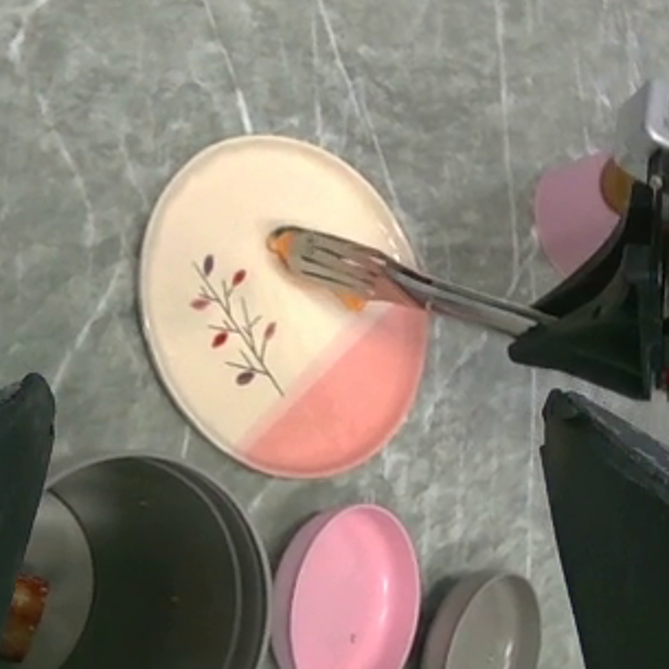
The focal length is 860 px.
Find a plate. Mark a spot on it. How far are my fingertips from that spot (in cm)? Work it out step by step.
Where the fingertips would meet: pixel (294, 406), depth ~ 14.9 cm
Plate: pixel (299, 384), depth ~ 51.3 cm
Ahead = object depth - fingertip depth = 51.3 - 14.9 = 36.4 cm
Right of the fingertips ~ -1.1 cm
Down from the fingertips ~ 3.1 cm
Straight-line distance = sqrt(ahead**2 + right**2 + down**2) = sqrt(36.4**2 + (-1.1)**2 + 3.1**2) = 36.5 cm
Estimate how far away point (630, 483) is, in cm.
10.5
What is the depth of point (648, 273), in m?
0.38
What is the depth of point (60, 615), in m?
0.40
